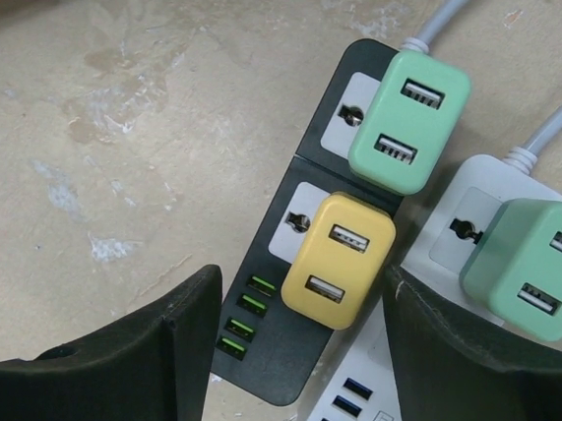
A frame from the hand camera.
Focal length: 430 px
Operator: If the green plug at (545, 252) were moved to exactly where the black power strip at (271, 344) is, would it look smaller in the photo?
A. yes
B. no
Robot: A
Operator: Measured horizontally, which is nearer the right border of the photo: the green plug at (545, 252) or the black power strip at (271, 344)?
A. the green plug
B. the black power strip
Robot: A
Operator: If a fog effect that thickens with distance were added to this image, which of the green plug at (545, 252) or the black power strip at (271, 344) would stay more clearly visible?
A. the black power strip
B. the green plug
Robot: B
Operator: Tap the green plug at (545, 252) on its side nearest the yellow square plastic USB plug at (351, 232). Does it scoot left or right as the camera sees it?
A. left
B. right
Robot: B
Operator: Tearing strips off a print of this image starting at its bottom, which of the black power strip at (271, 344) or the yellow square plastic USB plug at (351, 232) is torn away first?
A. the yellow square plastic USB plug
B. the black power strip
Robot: B
